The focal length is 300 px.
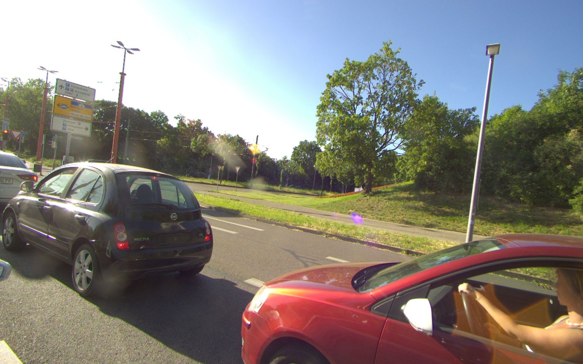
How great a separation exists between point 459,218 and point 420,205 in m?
3.15

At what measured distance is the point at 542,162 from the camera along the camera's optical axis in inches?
669

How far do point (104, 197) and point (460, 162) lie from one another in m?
20.5

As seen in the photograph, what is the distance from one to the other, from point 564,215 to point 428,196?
7001 mm

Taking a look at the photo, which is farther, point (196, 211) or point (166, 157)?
point (166, 157)

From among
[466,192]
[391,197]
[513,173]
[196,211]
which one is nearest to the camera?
[196,211]

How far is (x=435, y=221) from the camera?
16259 mm

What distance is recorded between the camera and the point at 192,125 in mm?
76312

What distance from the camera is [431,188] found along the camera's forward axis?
70.9 feet

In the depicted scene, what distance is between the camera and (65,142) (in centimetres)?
6129

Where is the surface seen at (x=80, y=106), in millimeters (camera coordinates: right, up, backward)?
(-14433, 5456, -20371)

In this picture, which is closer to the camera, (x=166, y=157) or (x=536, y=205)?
(x=536, y=205)

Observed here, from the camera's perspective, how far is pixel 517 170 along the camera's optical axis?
58.4ft

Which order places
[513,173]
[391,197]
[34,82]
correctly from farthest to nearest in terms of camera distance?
[34,82] > [391,197] > [513,173]

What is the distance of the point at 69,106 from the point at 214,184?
86.5 feet

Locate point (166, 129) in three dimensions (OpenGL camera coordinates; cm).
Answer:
(-3293, 1506, -7786)

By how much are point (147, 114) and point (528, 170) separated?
75.1 meters

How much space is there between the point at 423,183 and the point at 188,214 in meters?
21.3

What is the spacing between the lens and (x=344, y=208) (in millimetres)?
21787

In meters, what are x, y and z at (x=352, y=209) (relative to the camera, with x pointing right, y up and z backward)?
(4.13, -1.32, -20.93)

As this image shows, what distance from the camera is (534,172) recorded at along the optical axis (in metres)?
17.5

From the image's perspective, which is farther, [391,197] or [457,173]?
[391,197]

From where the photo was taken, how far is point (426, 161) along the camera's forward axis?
22772 millimetres
